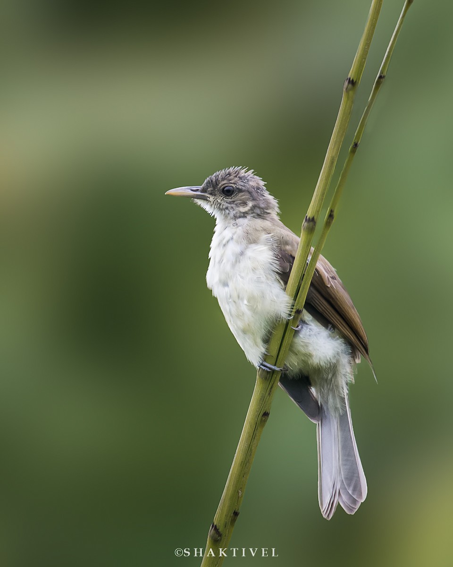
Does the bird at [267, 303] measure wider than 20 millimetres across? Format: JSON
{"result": true}
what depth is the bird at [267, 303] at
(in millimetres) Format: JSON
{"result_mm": 398}
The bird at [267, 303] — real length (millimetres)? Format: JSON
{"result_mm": 166}
